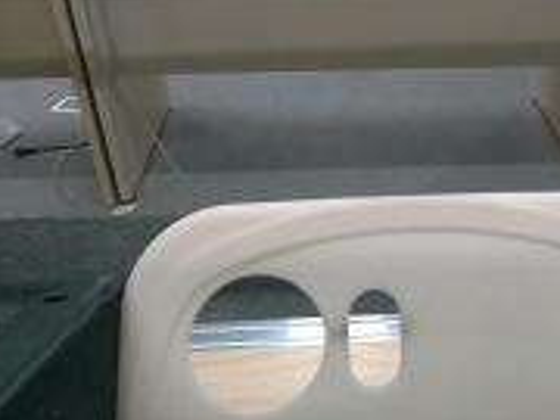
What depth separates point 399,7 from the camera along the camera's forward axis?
4.778ft

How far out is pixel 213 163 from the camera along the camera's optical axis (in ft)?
6.145

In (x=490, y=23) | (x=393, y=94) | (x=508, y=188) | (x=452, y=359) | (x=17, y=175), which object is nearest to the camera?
(x=452, y=359)

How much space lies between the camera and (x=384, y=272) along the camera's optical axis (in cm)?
8.8

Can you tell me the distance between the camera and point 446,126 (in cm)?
197.3

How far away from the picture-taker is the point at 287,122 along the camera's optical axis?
80.60 inches

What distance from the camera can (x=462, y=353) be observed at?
0.284 feet

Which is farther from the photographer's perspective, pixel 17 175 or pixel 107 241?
pixel 17 175

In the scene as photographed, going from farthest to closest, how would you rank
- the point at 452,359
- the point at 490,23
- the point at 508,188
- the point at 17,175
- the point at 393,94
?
the point at 393,94
the point at 17,175
the point at 508,188
the point at 490,23
the point at 452,359

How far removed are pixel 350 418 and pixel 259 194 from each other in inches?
64.64

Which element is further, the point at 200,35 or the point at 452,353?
the point at 200,35

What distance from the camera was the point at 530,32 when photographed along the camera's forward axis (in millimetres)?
1454

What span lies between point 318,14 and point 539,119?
0.849 meters

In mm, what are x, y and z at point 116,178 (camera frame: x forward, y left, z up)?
(1708, 392, 72)

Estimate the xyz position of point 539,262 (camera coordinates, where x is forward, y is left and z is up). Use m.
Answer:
(0.086, -0.034, -0.007)

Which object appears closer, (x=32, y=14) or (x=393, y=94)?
(x=32, y=14)

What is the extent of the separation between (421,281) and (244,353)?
1.064ft

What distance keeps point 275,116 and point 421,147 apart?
47.1 cm

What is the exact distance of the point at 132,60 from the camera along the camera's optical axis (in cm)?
158.1

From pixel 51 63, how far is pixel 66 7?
14.5 centimetres

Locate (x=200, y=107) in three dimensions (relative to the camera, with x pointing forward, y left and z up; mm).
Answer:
(2168, 239, 315)

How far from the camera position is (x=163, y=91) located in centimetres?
210.8
